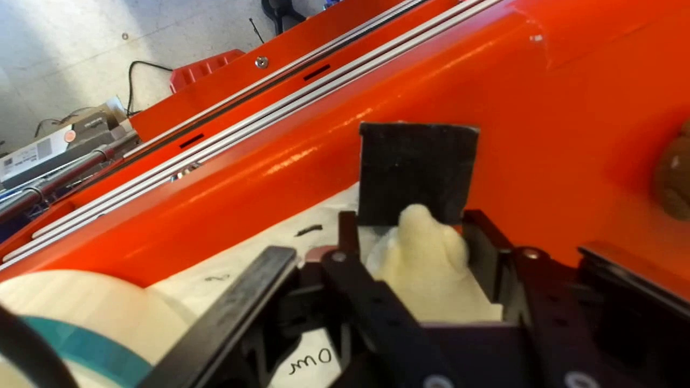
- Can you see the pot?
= nope
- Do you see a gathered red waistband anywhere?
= nope
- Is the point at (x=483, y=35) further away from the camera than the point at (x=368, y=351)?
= yep
